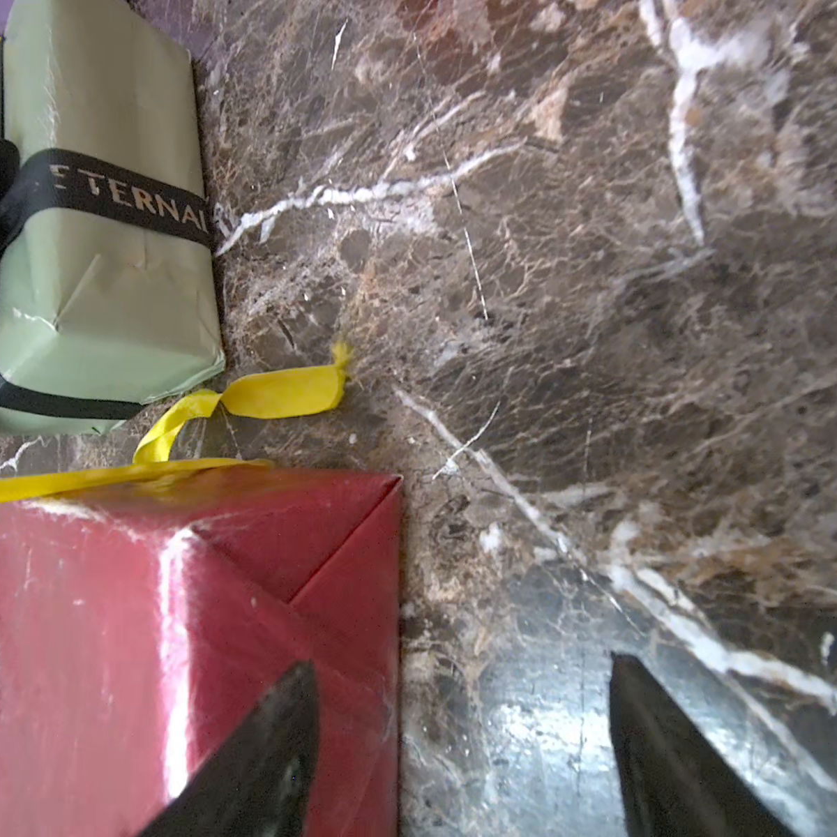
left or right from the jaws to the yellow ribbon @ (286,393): left
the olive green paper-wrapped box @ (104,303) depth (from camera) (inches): 7.2
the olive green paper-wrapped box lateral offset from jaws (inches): left 5.6
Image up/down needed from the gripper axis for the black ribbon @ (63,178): up
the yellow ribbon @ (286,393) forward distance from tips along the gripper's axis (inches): 4.8
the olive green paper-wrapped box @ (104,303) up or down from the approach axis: up
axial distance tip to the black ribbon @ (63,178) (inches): 5.4
